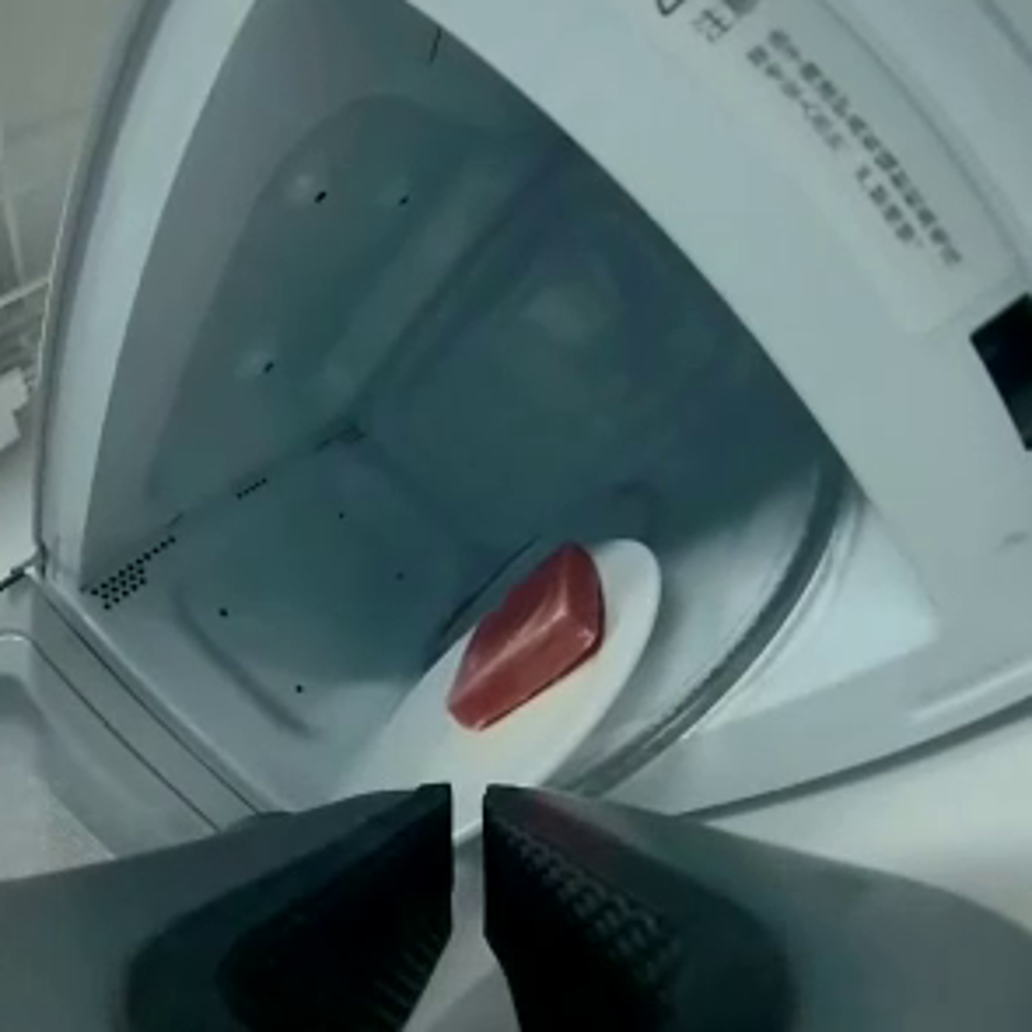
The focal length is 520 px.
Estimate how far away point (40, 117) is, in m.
1.776
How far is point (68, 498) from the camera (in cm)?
18.8
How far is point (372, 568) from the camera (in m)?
0.390
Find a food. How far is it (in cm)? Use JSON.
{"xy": [529, 641], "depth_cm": 16.5}
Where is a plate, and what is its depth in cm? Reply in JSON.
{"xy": [634, 613], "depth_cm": 15.0}
